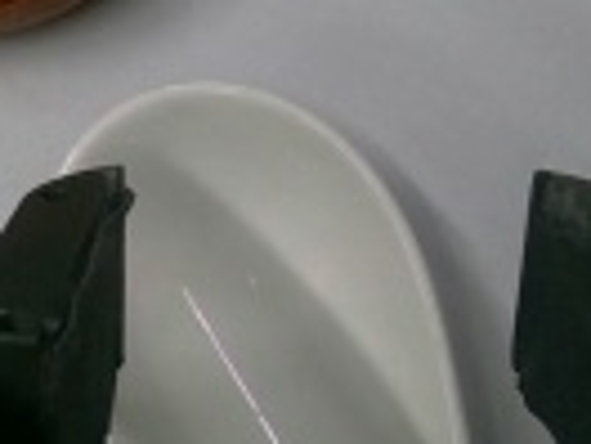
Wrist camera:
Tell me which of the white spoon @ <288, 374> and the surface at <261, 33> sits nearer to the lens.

white spoon @ <288, 374>

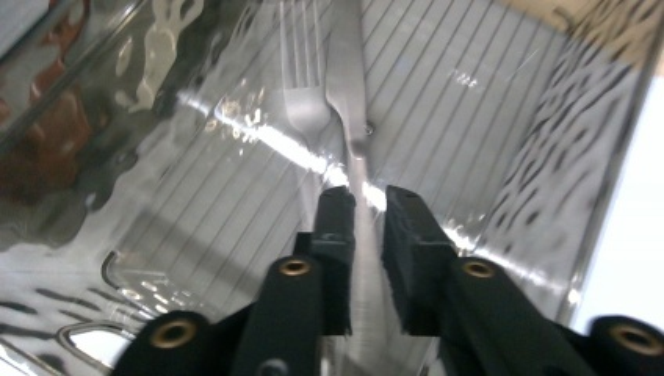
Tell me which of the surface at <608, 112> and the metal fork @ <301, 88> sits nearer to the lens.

surface at <608, 112>

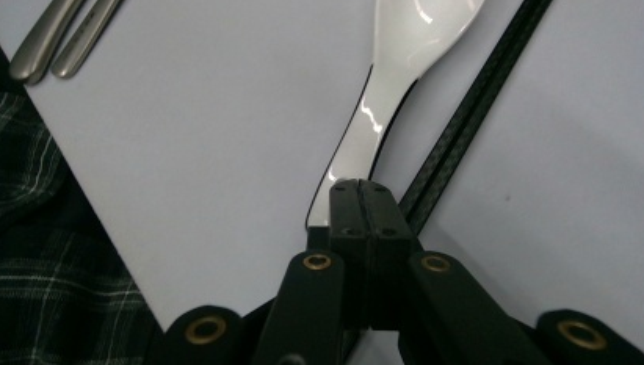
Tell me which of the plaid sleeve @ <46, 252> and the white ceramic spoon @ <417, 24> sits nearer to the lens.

white ceramic spoon

